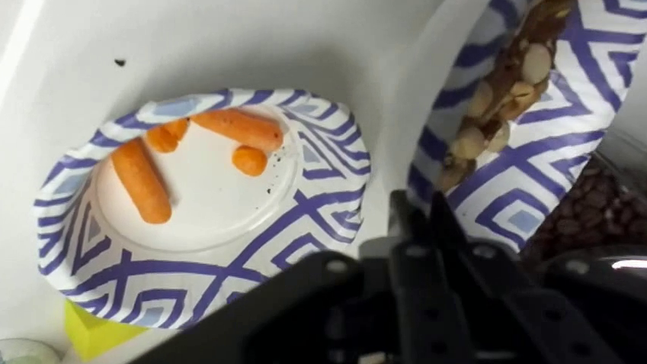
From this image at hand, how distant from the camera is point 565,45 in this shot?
0.21 metres

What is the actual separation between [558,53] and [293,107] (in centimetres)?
10.4

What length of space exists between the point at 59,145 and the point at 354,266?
0.17m

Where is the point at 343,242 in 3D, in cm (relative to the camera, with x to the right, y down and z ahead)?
(1.0, 3.2, 29.6)

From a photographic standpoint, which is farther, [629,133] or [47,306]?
[629,133]

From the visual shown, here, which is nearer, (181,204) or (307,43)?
(307,43)

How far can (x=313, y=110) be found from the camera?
9.14 inches

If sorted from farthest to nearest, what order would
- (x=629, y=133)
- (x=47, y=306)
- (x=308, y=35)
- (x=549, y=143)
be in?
(x=629, y=133) → (x=47, y=306) → (x=308, y=35) → (x=549, y=143)

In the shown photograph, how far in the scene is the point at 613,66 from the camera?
0.692 ft

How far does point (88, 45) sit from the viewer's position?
0.700 feet

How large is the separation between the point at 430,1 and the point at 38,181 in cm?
19.7

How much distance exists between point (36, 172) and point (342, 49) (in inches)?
5.85

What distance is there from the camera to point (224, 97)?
20.7 cm

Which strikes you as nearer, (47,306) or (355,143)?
(355,143)

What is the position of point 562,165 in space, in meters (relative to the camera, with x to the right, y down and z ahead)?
(0.097, -0.007, 0.228)

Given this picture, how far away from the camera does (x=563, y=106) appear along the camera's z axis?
0.728ft

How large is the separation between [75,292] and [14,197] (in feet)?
0.17

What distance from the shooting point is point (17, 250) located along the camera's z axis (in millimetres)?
272

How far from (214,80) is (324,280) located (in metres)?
0.15

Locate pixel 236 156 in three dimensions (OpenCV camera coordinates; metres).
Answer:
(-0.044, -0.013, 0.282)

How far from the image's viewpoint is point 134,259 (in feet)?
1.01

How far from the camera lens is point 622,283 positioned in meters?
0.12

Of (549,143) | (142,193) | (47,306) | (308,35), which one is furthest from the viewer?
(47,306)
